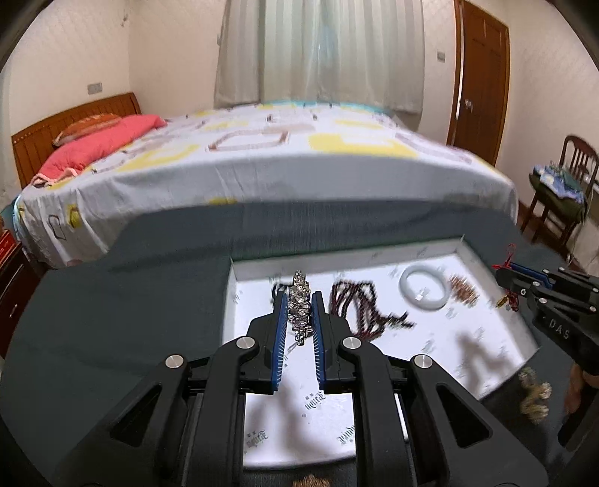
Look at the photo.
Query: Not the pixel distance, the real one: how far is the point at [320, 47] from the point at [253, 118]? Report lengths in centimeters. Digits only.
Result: 94.3
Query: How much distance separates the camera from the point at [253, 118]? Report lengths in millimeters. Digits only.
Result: 969
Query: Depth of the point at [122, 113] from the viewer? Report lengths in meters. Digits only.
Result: 1.252
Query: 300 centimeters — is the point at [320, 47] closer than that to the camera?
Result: yes
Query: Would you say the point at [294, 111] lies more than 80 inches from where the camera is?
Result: no
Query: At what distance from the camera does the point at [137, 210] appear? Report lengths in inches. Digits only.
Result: 18.2
